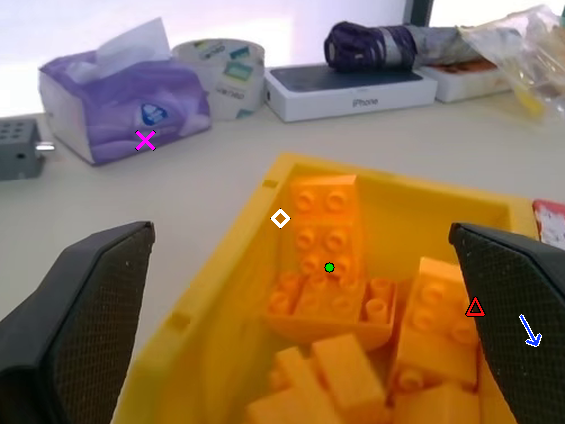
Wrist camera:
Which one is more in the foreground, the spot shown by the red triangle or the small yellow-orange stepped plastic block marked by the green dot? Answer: The spot shown by the red triangle
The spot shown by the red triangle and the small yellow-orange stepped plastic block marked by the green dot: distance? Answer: 0.124 m
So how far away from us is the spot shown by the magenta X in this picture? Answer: 0.374 m
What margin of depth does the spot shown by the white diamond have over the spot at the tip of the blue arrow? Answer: 0.133 m
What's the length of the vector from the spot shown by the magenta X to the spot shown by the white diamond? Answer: 0.213 m
